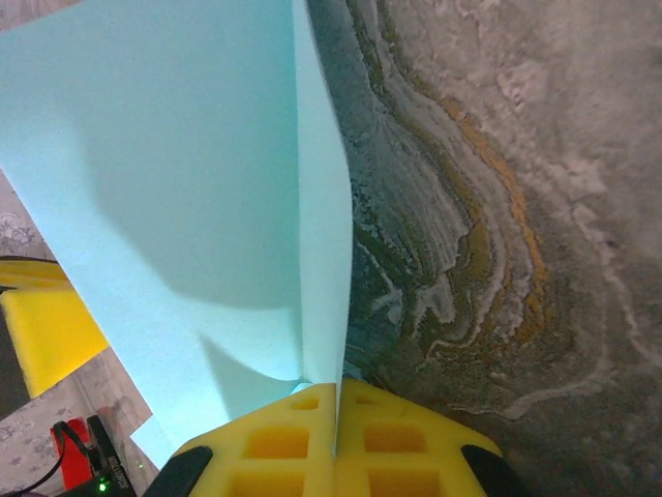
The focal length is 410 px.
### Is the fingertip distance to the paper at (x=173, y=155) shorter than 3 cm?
no

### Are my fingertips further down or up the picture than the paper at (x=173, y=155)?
down

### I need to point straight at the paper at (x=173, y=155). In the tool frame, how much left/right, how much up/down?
4.2 cm left, then 4.9 cm up

